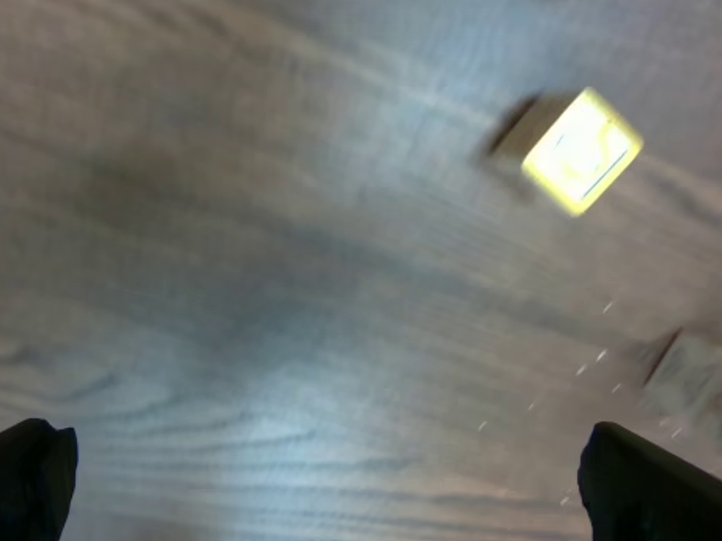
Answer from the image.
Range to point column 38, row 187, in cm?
The camera sees point column 38, row 187 at a depth of 19.0cm.
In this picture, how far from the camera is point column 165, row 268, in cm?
From the viewpoint of this photo, point column 165, row 268 is 20.5cm away.
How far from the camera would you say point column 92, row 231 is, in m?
The range from the camera to point column 92, row 231 is 0.197m.
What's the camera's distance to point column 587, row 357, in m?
In this image, the depth of point column 587, row 357 is roughly 0.241m.
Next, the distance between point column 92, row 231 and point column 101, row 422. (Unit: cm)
In the real scene, point column 92, row 231 and point column 101, row 422 are separated by 9.0cm, point to point.
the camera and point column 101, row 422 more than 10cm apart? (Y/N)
Y.
